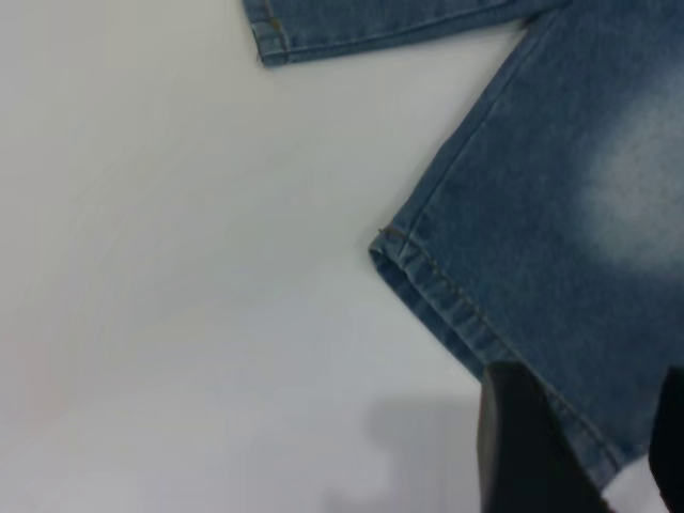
Question: Which is nearest the camera out of the spot at (232, 66) and the spot at (367, 415)? Format: JSON
Answer: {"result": "spot at (367, 415)"}

Question: Is the spot at (592, 118) nearer the camera than the spot at (156, 43) is? Format: JSON
Answer: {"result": true}

Question: Looking at this photo, what's the depth of the spot at (392, 257) (mm)? Format: JSON
Answer: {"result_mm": 381}

Question: Is the spot at (403, 364) less than 900 millimetres from the camera? Format: JSON
Answer: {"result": true}

Question: What's the z-distance of the spot at (613, 344) from the camera (mm)? Format: JSON
Answer: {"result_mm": 361}

